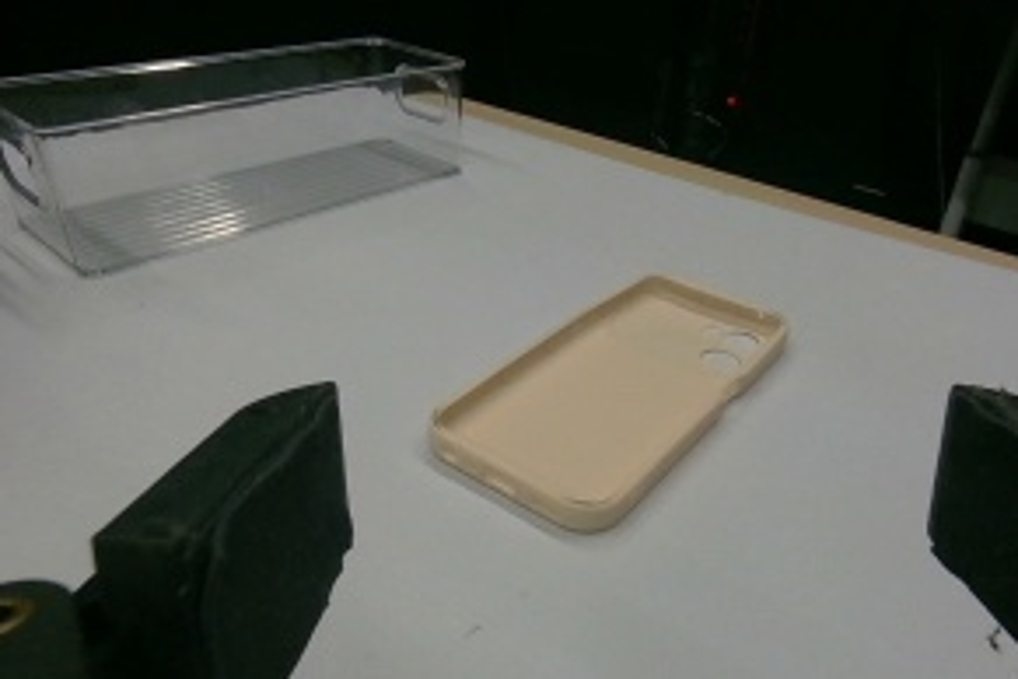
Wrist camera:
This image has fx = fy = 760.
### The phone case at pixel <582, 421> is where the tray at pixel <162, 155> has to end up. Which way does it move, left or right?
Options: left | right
right

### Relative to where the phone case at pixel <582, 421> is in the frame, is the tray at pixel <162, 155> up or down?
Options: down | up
up

